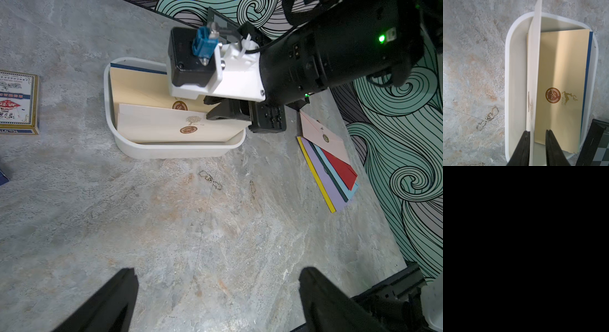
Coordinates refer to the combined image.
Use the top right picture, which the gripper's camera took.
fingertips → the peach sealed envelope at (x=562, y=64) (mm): 98
